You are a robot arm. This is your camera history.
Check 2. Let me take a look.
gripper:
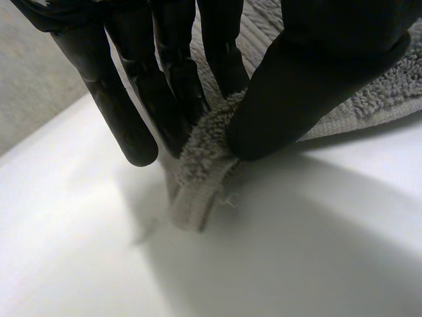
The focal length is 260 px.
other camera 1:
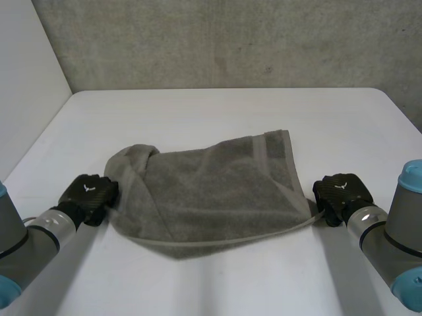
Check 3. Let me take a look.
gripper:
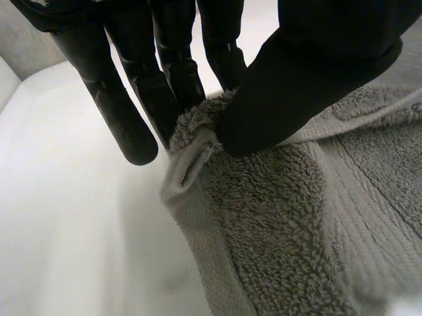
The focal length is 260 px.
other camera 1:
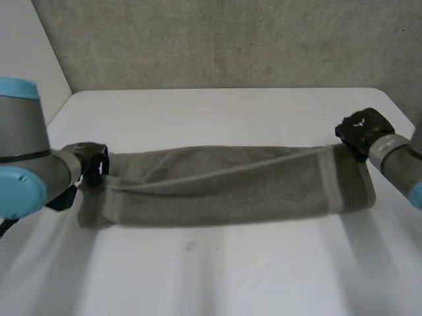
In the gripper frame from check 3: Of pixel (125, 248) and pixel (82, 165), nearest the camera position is pixel (125, 248).
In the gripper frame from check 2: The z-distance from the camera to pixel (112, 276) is 122 mm.
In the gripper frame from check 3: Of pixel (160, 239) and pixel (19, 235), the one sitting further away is pixel (19, 235).
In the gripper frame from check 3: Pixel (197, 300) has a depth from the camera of 144 mm.
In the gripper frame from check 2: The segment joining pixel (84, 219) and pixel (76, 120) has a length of 308 mm.
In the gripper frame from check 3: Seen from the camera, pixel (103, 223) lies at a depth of 202 mm.
